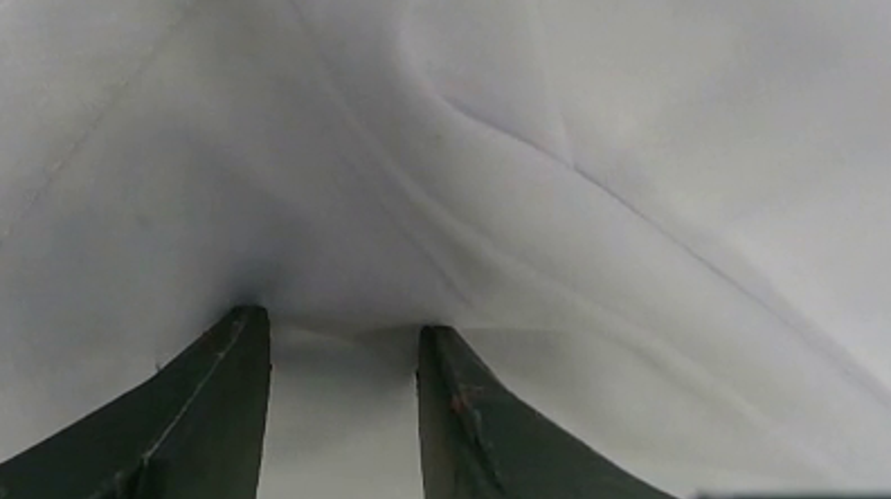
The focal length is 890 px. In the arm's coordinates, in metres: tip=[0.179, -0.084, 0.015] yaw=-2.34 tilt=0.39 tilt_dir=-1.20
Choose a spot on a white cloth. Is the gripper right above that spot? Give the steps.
White cloth: pixel (626, 30)
Spot straight below the gripper: (337, 322)
Gap right in the picture ≈ 0.044 m
Gap up in the picture ≈ 0.049 m
Picture right, in the arm's axes = (cos(yaw), sin(yaw)) = (cos(-2.34), sin(-2.34)) = (-0.696, -0.718)
Picture up, in the arm's axes = (-sin(yaw), cos(yaw)) = (0.718, -0.696)
Move = gap right × picture right + gap up × picture up = 0.044 × (-0.696, -0.718) + 0.049 × (0.718, -0.696) = (0.005, -0.066) m
Goal = tip + move = (0.179, -0.084) + (0.005, -0.066) = (0.184, -0.150) m
Distance to move = √(0.005² + (-0.066)²) = 0.066 m
Lined up (within 0.02 m)? 0.066 ≥ 0.02, so no
